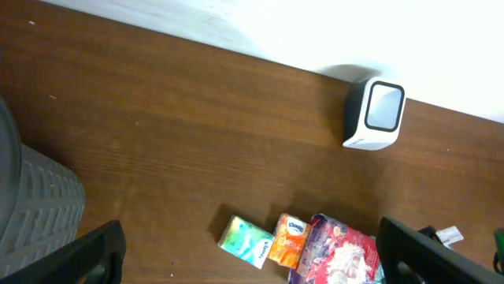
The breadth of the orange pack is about 50 millimetres.
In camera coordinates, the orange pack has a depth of 423 millimetres.
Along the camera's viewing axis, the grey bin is 216 millimetres out.
